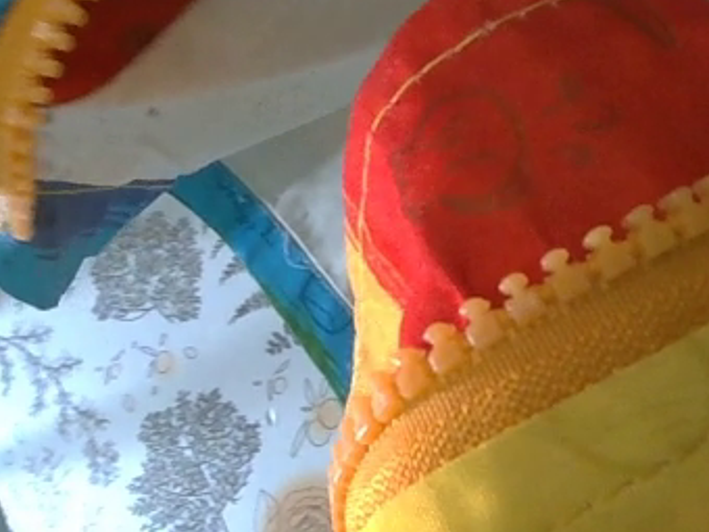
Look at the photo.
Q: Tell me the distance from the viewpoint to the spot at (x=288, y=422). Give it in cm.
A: 28.8
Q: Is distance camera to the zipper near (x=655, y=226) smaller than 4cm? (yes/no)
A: no
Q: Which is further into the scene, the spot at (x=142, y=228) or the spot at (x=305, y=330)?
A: spot at (x=142, y=228)
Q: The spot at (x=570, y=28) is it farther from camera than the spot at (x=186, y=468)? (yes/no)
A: no
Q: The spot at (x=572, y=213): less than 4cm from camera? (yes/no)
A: no
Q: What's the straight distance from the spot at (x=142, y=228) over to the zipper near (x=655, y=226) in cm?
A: 31.5
